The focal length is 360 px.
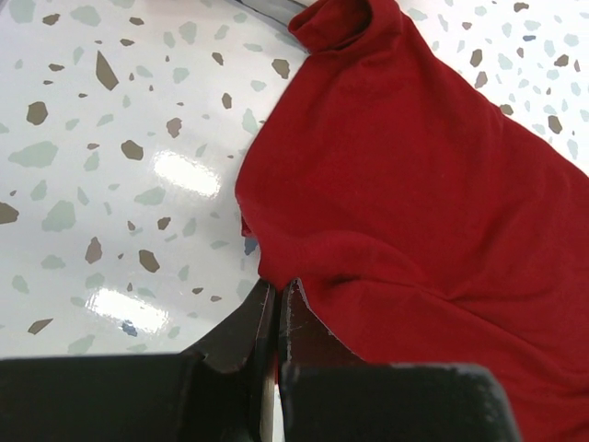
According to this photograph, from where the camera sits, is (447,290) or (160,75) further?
(447,290)

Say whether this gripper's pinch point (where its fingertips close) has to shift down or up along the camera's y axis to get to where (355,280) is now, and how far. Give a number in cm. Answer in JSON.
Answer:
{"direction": "down", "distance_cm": 2.8}

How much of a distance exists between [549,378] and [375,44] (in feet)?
1.228

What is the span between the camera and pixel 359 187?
1.104 feet

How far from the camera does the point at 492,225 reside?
14.29 inches

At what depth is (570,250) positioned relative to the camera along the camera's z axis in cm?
37.0

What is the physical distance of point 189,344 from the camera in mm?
298

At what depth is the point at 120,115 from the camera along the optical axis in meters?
0.293

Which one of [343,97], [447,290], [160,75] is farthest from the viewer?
[447,290]

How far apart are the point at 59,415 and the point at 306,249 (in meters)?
0.291

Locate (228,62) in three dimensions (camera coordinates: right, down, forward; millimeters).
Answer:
(-63, -141, 312)

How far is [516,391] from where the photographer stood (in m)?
0.362

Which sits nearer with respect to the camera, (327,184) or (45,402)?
(45,402)

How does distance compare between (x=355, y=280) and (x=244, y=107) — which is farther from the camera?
(x=355, y=280)

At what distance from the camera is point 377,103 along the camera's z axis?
1.105ft

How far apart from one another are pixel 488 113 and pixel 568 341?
249 mm

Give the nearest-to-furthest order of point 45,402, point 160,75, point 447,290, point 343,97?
point 45,402 → point 160,75 → point 343,97 → point 447,290

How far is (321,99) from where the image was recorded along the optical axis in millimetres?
323

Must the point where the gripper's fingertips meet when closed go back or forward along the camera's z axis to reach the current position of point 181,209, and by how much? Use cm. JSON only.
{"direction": "forward", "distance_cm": 15.2}

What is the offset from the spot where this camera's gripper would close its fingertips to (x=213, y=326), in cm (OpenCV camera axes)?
(-6.6, 6.2, 15.4)

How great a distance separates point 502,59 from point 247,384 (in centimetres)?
42.8

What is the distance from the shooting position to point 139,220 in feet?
0.961

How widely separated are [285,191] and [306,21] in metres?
0.136

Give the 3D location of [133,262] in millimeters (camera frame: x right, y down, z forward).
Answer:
(-136, 32, 291)

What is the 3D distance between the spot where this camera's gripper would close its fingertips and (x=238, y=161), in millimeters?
186

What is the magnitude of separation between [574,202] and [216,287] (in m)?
0.372

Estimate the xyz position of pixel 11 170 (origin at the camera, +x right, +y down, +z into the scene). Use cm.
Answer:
(-22.5, -4.1, 27.6)
